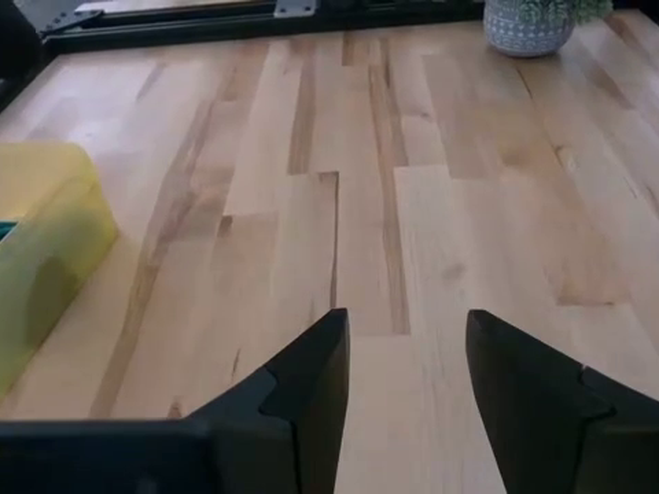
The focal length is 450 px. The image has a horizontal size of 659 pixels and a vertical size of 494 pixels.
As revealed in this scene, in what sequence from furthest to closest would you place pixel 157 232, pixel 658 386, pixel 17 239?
pixel 157 232
pixel 17 239
pixel 658 386

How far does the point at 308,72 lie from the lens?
0.482 m

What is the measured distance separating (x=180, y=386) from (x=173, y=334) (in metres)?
0.036

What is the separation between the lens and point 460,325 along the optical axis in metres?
0.251

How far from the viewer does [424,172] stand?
34.7 cm

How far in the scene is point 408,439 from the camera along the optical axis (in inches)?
8.36

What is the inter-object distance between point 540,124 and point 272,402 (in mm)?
387

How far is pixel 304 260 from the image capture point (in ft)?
0.987

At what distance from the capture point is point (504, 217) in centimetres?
30.4

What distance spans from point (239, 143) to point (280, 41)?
0.675ft

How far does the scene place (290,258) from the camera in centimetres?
30.4

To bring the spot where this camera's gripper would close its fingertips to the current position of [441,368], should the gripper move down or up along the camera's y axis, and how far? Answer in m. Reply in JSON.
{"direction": "down", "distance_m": 0.045}

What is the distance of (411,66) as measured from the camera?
1.532 ft

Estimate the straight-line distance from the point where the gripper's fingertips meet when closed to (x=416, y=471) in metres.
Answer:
0.128

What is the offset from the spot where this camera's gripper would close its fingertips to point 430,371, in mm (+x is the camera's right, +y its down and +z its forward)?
(35, 47, 126)

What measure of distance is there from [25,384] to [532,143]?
0.388 meters

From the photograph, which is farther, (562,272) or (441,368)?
(562,272)

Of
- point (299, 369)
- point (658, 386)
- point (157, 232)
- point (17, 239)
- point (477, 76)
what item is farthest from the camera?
point (477, 76)

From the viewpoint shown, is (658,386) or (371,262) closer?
(658,386)

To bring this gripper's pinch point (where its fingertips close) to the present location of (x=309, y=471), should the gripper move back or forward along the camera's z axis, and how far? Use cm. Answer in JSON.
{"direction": "back", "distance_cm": 4.2}

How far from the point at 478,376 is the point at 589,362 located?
0.563ft

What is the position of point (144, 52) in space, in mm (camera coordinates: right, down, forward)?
(-223, -236, 562)

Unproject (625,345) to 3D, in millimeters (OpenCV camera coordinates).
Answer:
(162, 54, 227)

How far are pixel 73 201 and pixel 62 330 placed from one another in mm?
82

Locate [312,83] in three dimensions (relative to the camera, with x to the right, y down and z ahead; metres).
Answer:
(-0.017, -0.170, 0.464)

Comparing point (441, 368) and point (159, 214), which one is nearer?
point (441, 368)

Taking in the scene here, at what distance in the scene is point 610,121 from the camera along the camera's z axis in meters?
0.365
